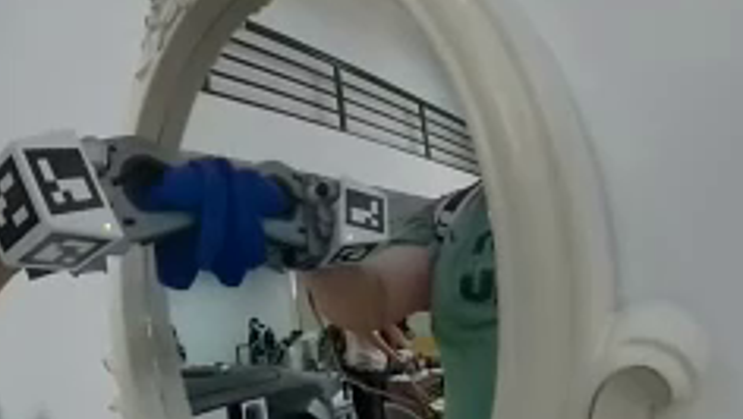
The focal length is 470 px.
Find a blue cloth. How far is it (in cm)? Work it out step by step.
Position in the image: (234, 203)
Edges: (204, 157), (236, 282)
Apparent size = √((236 − 204)² + (282 − 157)²) = 129 px
True size ≈ 12.1 cm
Distance from the camera = focal length × true size / apparent size = 470 × 12.1 / 129 = 44.1 cm
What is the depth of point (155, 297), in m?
0.554
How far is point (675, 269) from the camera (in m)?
0.203
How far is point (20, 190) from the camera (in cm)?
27.6
